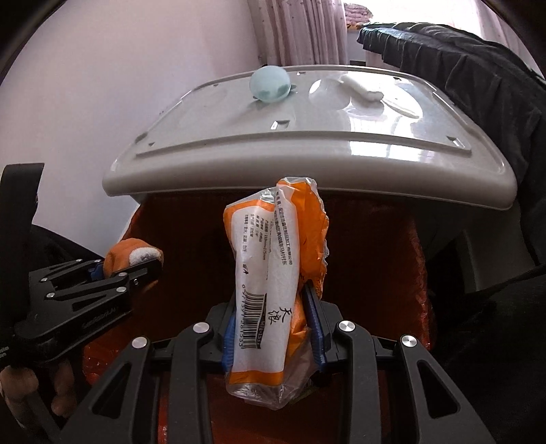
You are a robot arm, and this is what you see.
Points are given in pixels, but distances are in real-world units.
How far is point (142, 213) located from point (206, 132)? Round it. approximately 15 cm
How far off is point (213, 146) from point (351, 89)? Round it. approximately 27 cm
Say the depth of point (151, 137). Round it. approximately 31 cm
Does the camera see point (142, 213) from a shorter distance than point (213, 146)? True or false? false
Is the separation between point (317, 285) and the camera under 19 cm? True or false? true
